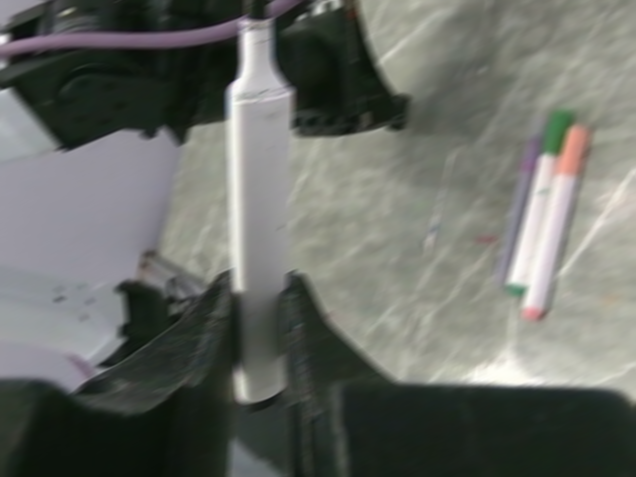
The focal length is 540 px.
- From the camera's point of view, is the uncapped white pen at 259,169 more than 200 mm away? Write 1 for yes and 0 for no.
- 0
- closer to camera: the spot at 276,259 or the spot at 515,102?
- The spot at 276,259.
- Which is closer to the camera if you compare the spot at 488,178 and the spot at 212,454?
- The spot at 212,454.
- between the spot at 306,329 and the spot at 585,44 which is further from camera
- The spot at 585,44.
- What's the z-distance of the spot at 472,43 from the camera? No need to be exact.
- Roughly 427 mm.
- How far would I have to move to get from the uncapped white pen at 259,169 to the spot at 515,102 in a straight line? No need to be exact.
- Roughly 327 mm.
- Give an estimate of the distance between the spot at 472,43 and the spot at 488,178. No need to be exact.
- Roughly 114 mm.
